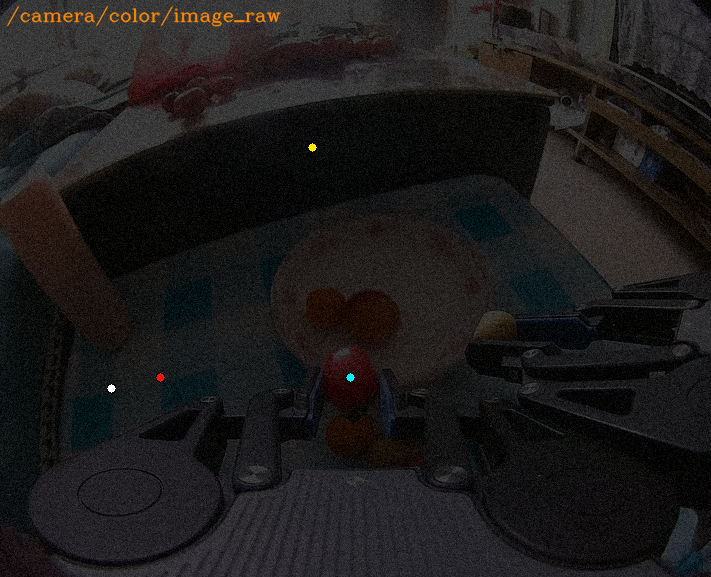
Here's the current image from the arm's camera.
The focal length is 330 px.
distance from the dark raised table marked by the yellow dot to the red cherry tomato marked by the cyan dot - 254mm
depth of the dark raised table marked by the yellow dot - 309mm
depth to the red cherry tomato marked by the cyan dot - 144mm
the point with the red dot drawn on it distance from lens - 258mm
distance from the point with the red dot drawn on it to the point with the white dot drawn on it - 59mm
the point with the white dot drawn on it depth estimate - 246mm
